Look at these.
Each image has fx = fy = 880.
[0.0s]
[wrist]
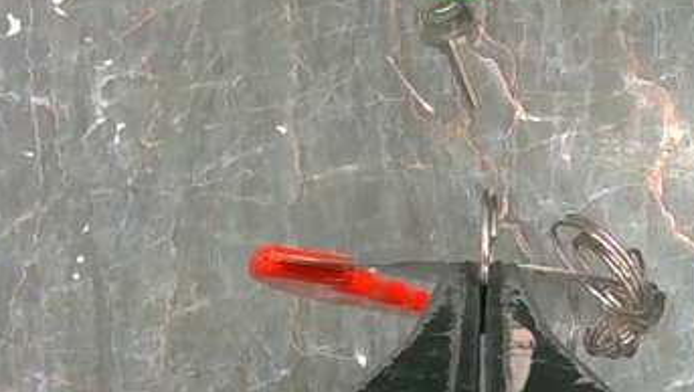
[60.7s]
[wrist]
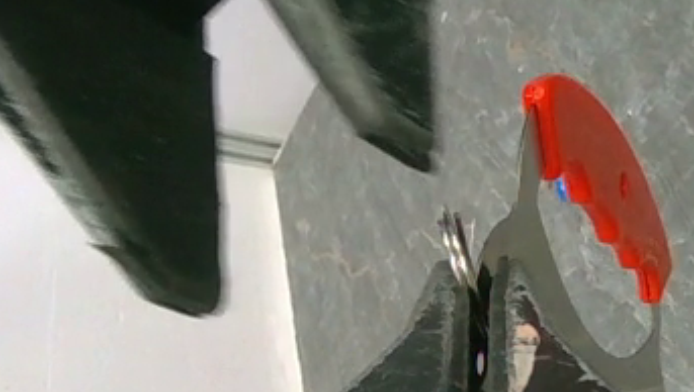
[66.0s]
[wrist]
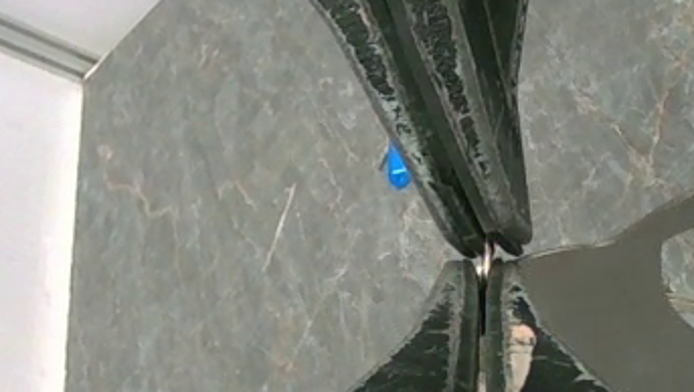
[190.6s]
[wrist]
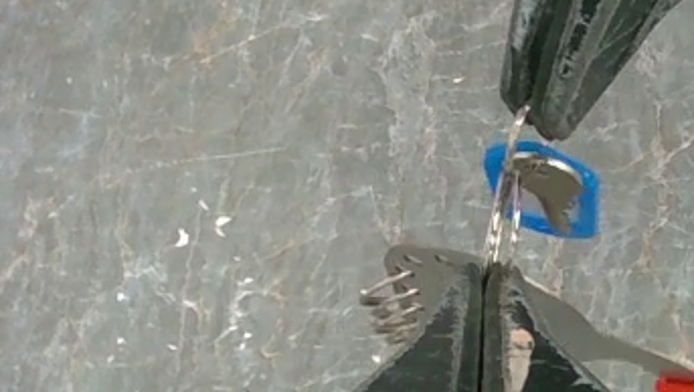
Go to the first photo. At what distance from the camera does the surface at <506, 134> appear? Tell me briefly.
36.8 centimeters.
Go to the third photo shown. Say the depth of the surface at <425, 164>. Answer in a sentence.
It's 13.0 centimeters away.
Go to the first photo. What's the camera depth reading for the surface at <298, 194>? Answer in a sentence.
Its depth is about 38.4 centimeters.
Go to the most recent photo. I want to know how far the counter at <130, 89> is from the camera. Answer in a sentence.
That's 58.5 centimeters.
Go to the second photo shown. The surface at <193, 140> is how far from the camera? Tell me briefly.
Close to 16.6 centimeters.
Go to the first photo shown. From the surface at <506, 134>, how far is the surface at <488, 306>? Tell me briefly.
Straight line: 25.0 centimeters.
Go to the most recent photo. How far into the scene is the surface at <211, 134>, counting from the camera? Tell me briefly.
Depth: 55.0 centimeters.
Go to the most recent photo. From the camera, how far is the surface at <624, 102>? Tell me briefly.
47.0 centimeters from the camera.
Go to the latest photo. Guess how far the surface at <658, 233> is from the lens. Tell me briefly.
Roughly 43.3 centimeters from the viewpoint.
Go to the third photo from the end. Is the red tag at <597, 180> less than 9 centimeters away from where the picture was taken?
No
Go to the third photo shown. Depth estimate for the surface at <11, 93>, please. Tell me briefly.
102.1 centimeters, roughly.
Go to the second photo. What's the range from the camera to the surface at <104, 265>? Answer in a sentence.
The surface at <104, 265> sits about 95.7 centimeters away.
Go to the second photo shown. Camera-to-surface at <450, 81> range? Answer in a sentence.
I'd estimate 74.0 centimeters.
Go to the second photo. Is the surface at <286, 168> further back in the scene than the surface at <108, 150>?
Yes
